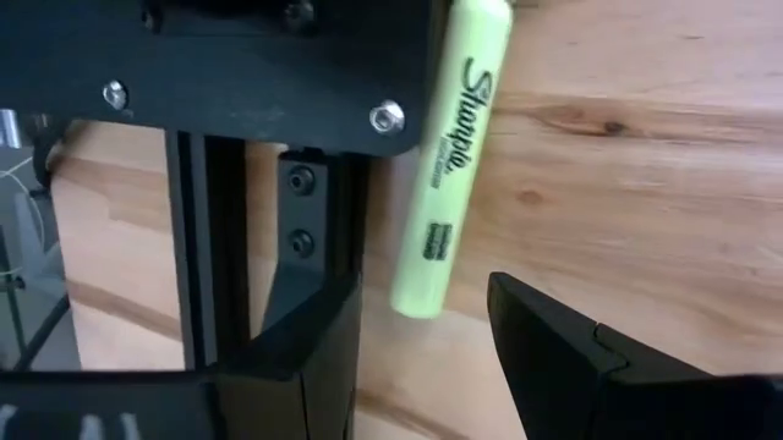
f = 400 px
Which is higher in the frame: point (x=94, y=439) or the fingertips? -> the fingertips
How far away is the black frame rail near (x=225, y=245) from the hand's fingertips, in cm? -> 9.2
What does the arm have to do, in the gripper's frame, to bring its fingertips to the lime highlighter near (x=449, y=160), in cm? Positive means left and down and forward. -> (-0.6, -3.4, +1.5)
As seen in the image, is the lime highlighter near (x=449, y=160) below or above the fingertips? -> above
